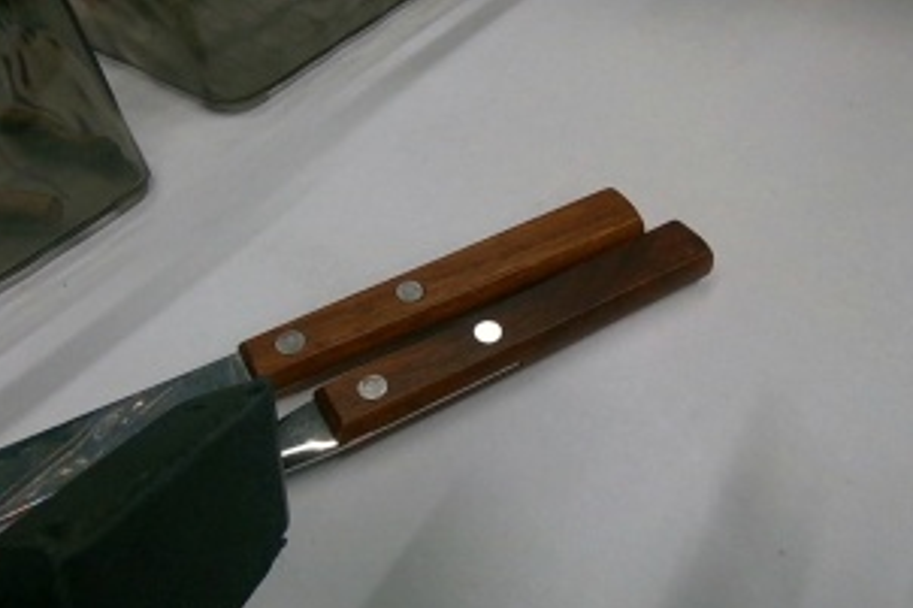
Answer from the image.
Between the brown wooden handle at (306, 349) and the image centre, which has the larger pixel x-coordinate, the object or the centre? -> the centre
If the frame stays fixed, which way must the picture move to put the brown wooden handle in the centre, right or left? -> right
